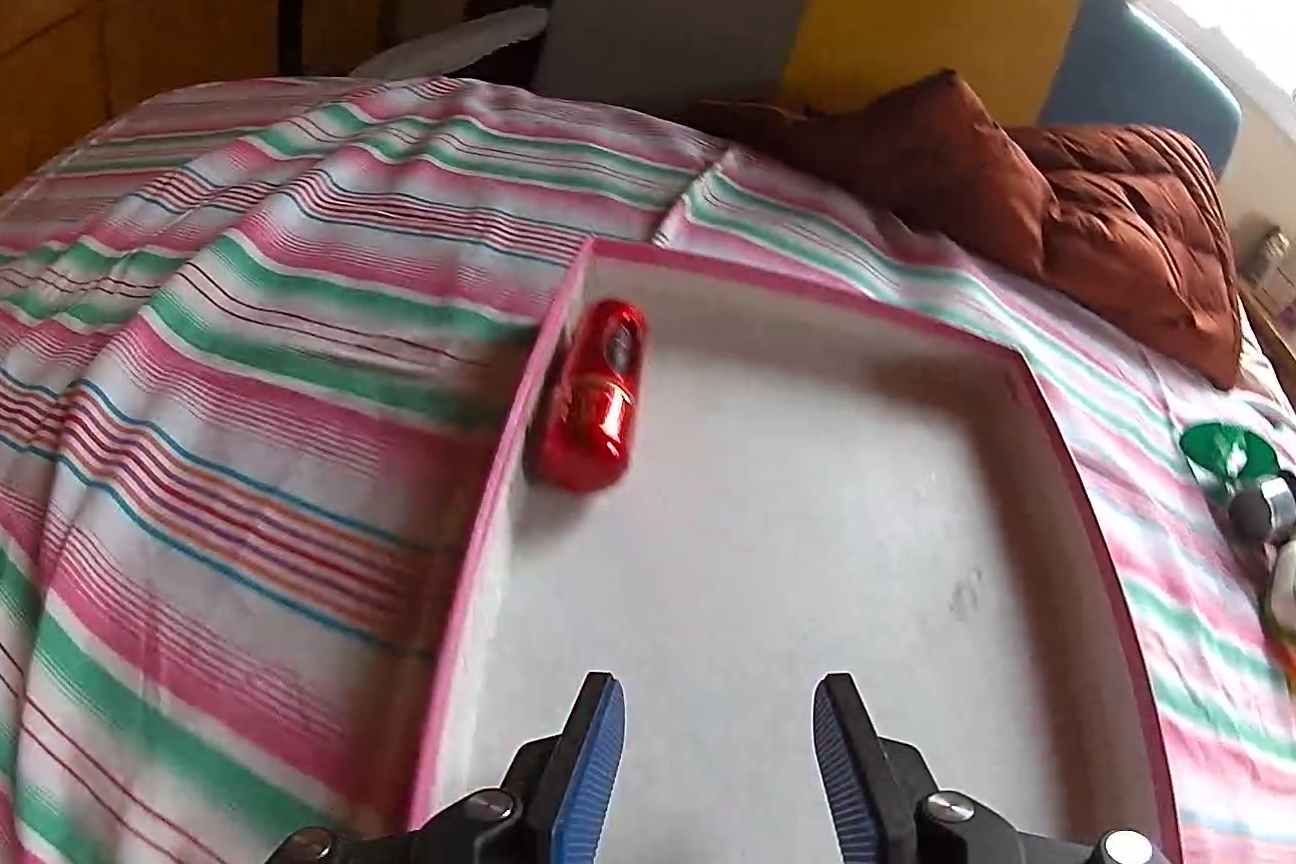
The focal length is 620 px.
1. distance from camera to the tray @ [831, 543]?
Roughly 18.5cm from the viewpoint.
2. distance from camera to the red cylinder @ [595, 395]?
Roughly 16.3cm from the viewpoint.
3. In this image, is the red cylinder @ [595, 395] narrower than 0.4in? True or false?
False
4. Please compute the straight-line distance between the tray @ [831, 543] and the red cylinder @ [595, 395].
I get 8.2cm.
